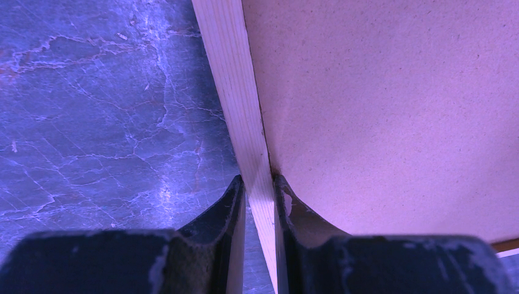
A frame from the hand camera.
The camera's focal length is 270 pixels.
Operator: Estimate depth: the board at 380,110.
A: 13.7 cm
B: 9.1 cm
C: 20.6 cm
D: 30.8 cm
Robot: A
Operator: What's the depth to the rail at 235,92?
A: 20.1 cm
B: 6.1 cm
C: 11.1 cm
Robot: C
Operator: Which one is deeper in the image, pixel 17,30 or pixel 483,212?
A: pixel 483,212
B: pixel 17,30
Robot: A
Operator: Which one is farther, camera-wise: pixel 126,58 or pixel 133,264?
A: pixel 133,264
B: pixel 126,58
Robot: B
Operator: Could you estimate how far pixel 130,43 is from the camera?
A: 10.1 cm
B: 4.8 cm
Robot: A
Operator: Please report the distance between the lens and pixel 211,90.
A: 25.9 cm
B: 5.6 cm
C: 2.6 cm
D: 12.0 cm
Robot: D
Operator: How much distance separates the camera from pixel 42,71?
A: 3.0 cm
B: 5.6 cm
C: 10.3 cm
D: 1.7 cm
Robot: C
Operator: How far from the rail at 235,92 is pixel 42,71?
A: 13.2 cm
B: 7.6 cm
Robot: B
